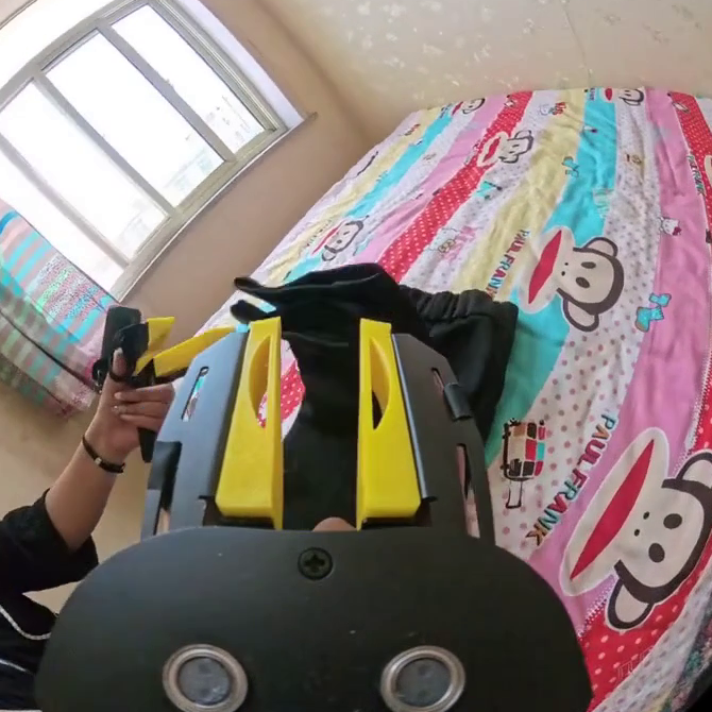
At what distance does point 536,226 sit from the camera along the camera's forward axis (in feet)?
1.456

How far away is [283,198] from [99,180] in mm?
913

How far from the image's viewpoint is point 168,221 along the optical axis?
113.4cm

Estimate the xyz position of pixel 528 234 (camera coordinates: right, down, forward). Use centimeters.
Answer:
(30.2, -20.0, 44.4)

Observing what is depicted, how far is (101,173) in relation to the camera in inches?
34.40

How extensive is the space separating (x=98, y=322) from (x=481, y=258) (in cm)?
132.8

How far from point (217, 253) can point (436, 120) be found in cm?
109.8

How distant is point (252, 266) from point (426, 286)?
3.415ft

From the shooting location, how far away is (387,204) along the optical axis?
0.764m

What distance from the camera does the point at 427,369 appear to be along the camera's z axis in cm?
9.8

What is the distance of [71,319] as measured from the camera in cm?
81.6

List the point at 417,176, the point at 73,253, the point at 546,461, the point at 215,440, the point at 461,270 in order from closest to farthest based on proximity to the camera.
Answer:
the point at 215,440 → the point at 546,461 → the point at 461,270 → the point at 417,176 → the point at 73,253

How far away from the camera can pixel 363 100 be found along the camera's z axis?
3.893 ft

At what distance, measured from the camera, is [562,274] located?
37.5cm

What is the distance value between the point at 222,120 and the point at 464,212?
1425 millimetres

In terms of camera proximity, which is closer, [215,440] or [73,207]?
[215,440]

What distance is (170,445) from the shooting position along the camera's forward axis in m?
0.067

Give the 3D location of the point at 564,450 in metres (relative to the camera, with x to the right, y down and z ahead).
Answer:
(0.234, 0.106, 0.282)

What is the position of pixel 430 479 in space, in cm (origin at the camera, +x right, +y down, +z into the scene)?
(1.9, 3.0, 6.9)

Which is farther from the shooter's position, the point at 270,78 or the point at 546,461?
the point at 270,78

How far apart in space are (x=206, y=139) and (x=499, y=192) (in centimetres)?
139.5

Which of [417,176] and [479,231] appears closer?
[479,231]

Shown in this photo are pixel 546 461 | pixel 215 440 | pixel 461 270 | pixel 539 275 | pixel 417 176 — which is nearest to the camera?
pixel 215 440
